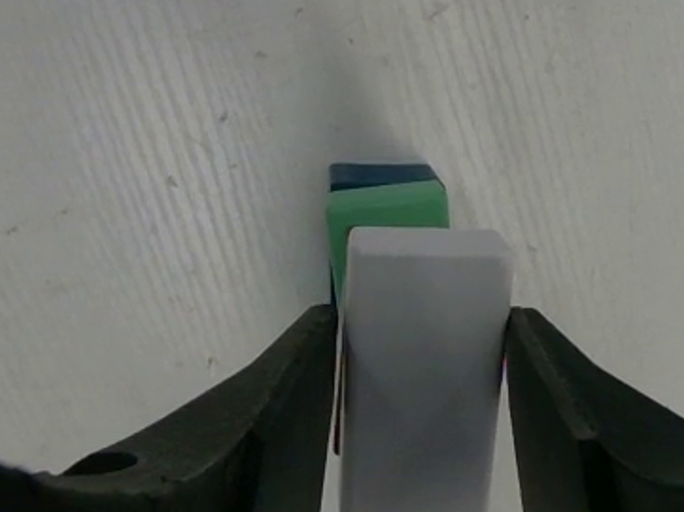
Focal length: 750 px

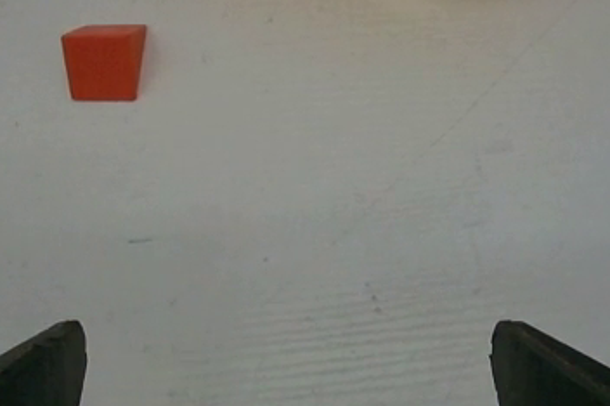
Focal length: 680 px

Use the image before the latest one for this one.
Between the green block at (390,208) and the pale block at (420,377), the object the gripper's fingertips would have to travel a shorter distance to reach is the pale block.
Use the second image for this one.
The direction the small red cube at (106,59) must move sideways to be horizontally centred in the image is right.
